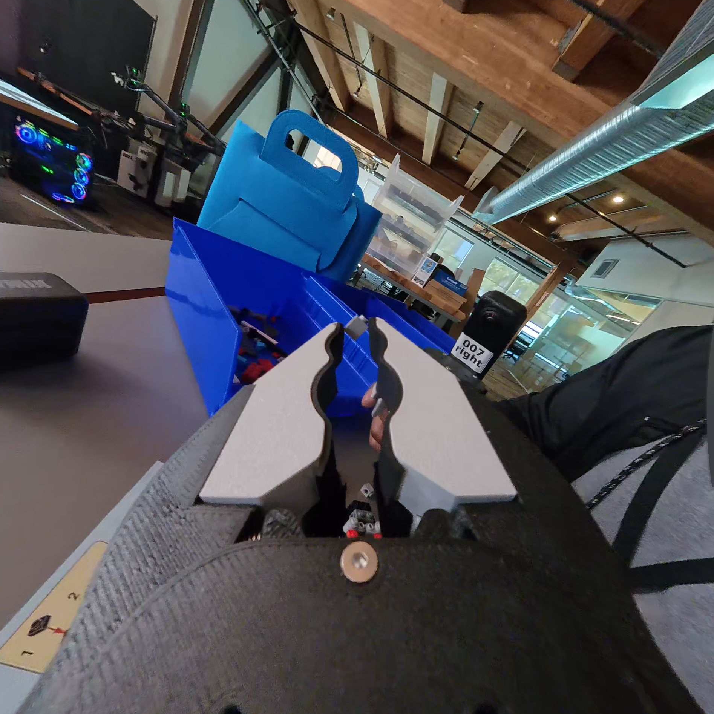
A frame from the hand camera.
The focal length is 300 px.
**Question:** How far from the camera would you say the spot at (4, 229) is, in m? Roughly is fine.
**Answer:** About 0.37 metres

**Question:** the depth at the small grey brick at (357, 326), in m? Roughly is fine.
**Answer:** About 0.15 metres

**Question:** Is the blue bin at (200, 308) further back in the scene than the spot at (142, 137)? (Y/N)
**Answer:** N

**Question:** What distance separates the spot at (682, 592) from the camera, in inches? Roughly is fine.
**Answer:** About 9 inches

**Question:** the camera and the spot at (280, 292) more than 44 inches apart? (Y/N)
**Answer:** N

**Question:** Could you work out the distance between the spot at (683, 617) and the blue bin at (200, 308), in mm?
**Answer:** About 487 millimetres

